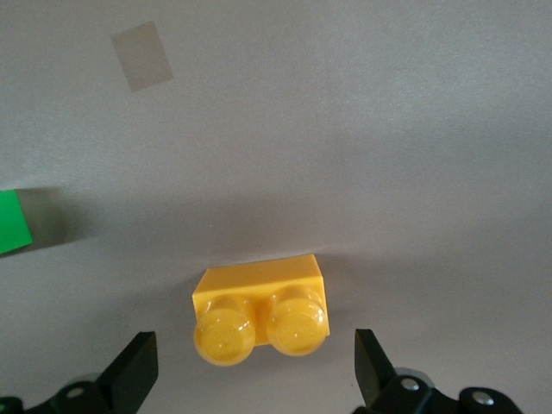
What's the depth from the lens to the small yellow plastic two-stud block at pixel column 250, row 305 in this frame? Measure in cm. 15.7
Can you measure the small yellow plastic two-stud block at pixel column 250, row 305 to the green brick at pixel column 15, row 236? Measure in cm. 13.0
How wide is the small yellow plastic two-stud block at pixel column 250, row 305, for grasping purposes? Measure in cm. 5.9
